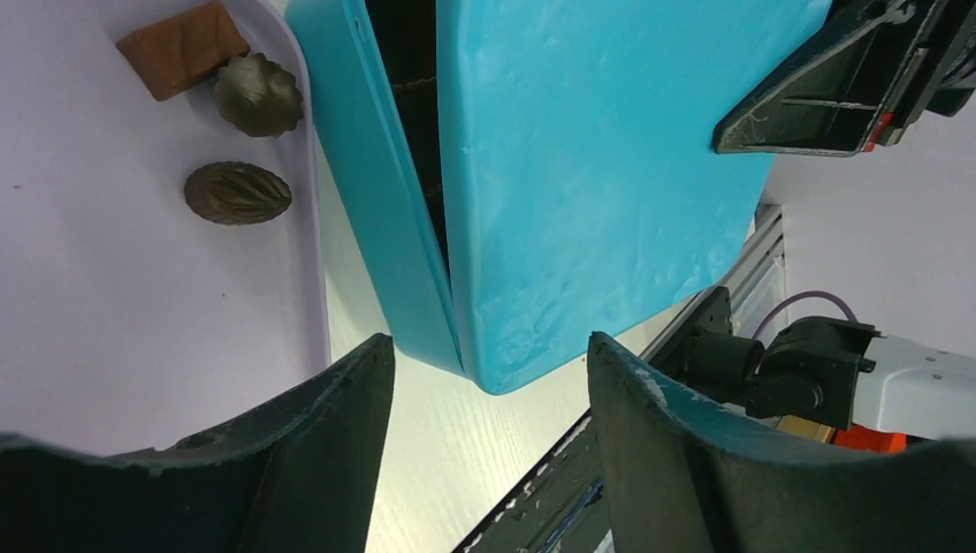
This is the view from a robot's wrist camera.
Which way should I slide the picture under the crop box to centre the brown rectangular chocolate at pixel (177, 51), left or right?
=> right
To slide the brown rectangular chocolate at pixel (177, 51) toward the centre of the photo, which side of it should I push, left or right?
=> left
